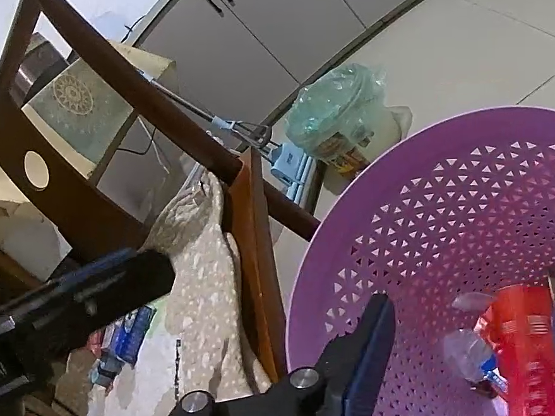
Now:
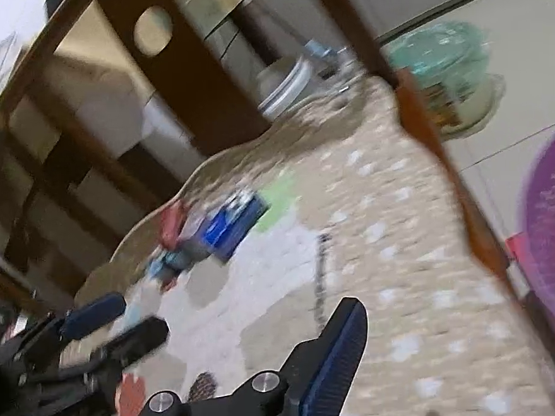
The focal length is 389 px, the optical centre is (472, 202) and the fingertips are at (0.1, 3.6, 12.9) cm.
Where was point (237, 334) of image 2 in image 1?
out of view
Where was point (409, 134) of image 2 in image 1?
[224, 233]
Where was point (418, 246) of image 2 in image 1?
[217, 354]
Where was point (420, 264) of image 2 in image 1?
[217, 371]
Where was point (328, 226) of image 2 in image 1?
[181, 331]
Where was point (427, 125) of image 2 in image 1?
[250, 214]
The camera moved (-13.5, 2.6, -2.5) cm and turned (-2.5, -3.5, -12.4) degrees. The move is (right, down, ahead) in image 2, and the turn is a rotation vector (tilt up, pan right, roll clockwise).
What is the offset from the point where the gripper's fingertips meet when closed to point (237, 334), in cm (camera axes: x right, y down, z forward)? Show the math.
Same point in image 1: out of view, so can't triangulate
Estimated depth ≈ 25.9 cm
Right of the camera ≈ -18.9 cm
Down from the camera ≈ 10.7 cm
From the fingertips = (right, down, depth) - fingertips = (-18.9, 10.7, 25.9) - (0.1, 3.6, 12.9) = (-19.0, 7.1, 13.0) cm
If I closed now, would that point be between the fingertips? no
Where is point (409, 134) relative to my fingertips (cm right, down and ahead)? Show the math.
Same point in image 1: (224, 233)
Lens distortion: too large to triangulate
Estimated depth ≈ 33.8 cm
Right of the camera ≈ -5.6 cm
Down from the camera ≈ -6.1 cm
From the fingertips = (right, down, depth) - fingertips = (-5.6, -6.1, 33.8) - (0.1, 3.6, 12.9) = (-5.7, -9.7, 20.9) cm
If I closed now, would that point be between the fingertips? no
